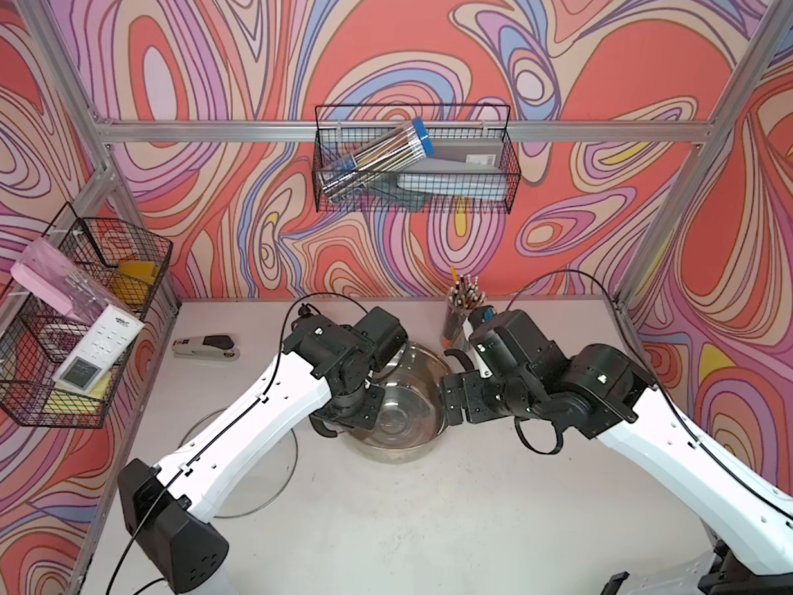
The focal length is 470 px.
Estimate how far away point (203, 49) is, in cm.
82.2
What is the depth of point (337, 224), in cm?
110.0
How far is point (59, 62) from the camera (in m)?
0.797
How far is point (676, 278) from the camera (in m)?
1.051
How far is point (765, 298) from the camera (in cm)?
80.6
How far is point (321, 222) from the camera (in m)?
1.091
